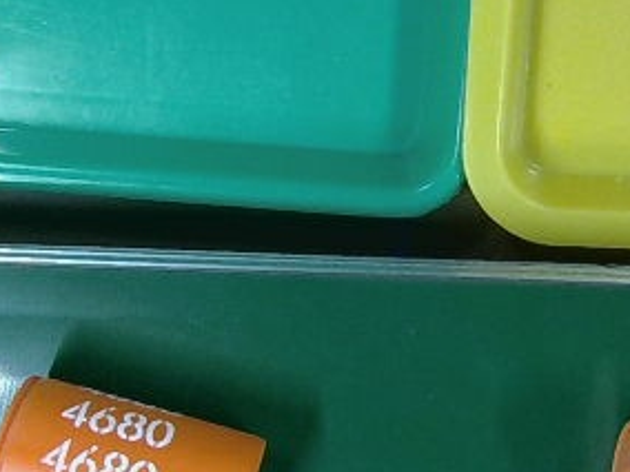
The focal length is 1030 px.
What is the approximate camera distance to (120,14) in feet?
1.310

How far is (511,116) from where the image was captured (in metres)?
0.380

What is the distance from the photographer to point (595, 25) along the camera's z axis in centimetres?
38.6

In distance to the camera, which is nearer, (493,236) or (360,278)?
(360,278)

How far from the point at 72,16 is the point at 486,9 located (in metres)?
0.155

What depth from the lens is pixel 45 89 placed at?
407mm

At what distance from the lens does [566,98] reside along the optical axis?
392 mm

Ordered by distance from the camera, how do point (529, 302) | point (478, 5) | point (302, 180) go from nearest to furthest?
point (529, 302), point (478, 5), point (302, 180)

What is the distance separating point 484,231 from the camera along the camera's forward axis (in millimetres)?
406

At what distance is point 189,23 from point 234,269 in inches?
4.19

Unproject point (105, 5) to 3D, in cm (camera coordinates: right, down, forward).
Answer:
(-7.7, -8.6, 39.9)

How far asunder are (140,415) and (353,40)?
0.160 metres

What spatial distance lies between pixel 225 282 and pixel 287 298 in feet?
0.069

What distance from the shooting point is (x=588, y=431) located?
0.347 m

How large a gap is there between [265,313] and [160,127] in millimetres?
99

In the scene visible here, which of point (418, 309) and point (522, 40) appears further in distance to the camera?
point (522, 40)

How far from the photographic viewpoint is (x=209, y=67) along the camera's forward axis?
15.76 inches

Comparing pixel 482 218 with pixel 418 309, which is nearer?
pixel 418 309

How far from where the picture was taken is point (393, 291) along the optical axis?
0.342 m

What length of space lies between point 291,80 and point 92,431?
0.151 meters

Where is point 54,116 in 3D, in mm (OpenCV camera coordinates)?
(-99, -45, 408)

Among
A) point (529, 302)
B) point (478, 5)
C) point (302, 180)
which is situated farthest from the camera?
point (302, 180)

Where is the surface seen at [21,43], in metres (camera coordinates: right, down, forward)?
(-0.110, -0.072, 0.404)
